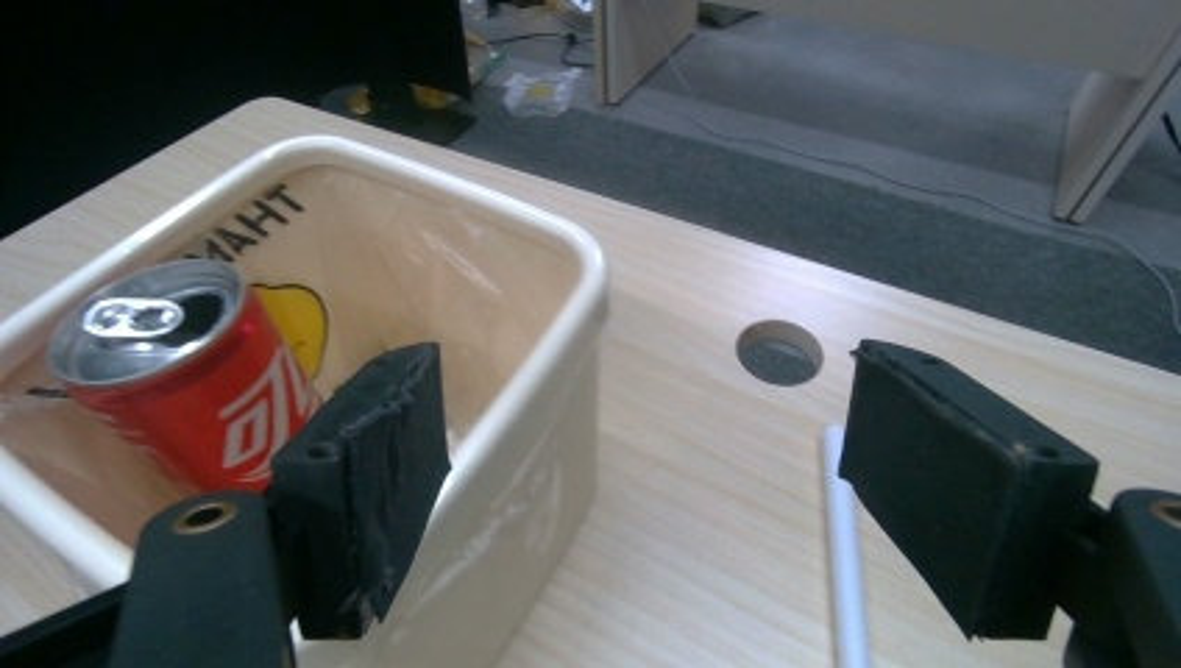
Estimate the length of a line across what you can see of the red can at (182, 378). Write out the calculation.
Physical size ≈ 5.5 cm
Opposite edges: (133, 441), (252, 290)
Apparent size = √((252 − 133)² + (441 − 290)²) = 192 px
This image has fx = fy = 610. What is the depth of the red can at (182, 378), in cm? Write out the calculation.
Depth = focal length × physical size ÷ apparent size = 610 × 5.5 ÷ 192 = 17.5 cm
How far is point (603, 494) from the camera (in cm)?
30.2
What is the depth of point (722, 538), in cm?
28.5
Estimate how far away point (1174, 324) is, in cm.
115.9
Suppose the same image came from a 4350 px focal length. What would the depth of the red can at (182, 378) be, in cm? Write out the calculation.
Depth = focal length × physical size ÷ apparent size = 4350 × 5.5 ÷ 192 = 124.6 cm
